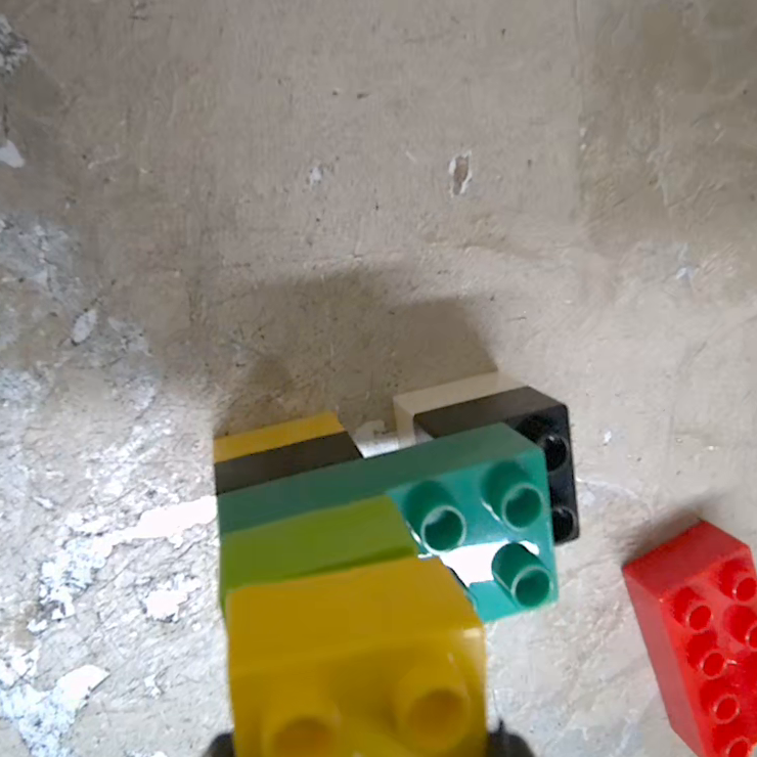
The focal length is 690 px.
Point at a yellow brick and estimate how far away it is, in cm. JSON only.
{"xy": [357, 650], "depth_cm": 8.3}
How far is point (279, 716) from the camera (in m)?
0.08
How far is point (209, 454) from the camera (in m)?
0.18
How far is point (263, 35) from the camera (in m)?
0.16
